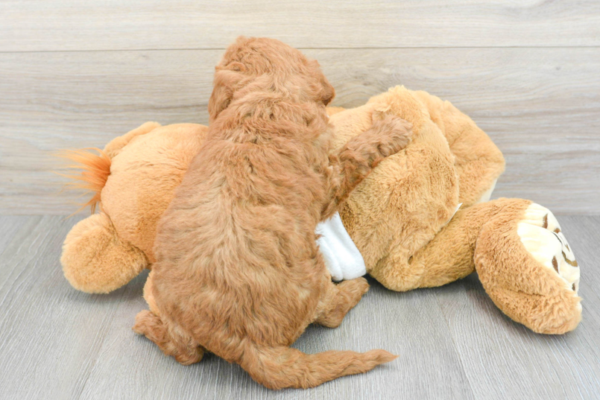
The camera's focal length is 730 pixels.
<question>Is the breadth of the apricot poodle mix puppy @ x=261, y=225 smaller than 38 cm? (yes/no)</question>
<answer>Yes.</answer>
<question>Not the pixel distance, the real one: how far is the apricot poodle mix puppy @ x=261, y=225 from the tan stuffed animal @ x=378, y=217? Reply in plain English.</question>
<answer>A straight line from the apricot poodle mix puppy @ x=261, y=225 to the tan stuffed animal @ x=378, y=217 would be 15.3 cm long.</answer>
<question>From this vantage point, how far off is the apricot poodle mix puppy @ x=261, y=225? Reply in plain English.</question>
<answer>Seen from the camera, the apricot poodle mix puppy @ x=261, y=225 lies at a depth of 61.1 cm.</answer>
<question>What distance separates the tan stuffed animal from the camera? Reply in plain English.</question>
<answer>The range from the camera to the tan stuffed animal is 71.4 cm.</answer>
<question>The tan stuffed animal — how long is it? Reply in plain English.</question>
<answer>The true length of the tan stuffed animal, not its pixel size, is 48.3 cm.</answer>
